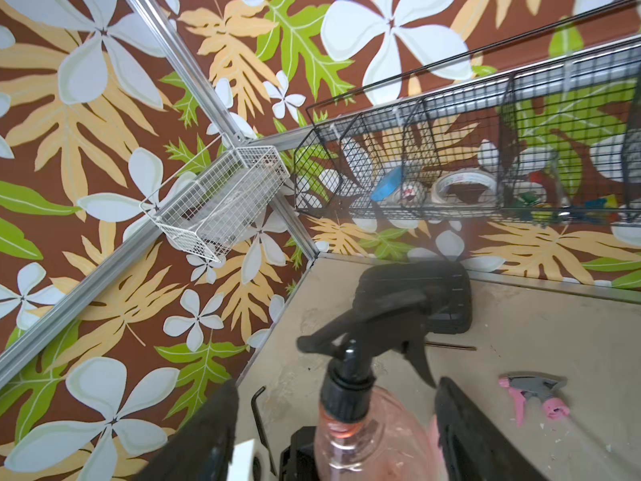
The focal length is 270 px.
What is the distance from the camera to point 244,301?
31.18 inches

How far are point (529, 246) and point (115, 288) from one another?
2.718 ft

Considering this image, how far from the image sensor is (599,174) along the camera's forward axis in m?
0.36

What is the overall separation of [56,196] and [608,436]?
3.042 feet

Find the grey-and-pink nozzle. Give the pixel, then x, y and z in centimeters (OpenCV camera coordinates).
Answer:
(534,392), at (33.7, 22.2, 40.6)

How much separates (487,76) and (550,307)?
0.41 metres

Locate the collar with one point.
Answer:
(345, 396)

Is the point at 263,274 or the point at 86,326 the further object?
the point at 263,274

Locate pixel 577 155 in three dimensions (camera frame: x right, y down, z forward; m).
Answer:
(0.363, -0.111, 0.360)

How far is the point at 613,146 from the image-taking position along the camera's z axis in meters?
0.33

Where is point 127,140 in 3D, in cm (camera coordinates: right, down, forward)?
(-38.7, -18.8, 56.6)

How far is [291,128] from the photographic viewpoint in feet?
2.00

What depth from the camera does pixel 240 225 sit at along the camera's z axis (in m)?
0.58

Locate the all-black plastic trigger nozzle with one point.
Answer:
(373, 329)

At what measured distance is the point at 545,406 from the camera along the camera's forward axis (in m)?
0.38

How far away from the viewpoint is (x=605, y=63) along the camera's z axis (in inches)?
10.44

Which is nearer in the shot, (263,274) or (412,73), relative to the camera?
(412,73)

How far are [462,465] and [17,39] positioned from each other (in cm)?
73.7

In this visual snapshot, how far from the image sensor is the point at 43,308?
1.608ft

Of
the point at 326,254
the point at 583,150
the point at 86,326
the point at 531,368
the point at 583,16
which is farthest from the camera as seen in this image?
the point at 326,254
